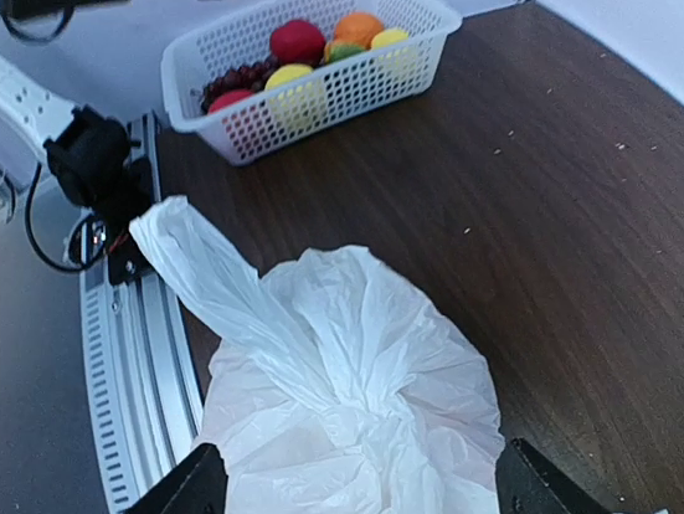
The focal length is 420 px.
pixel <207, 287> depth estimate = 0.17 m.
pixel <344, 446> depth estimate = 0.18 m.
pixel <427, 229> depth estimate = 0.40 m.
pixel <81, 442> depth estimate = 0.34 m.
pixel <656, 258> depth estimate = 0.33 m.
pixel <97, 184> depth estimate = 0.38 m.
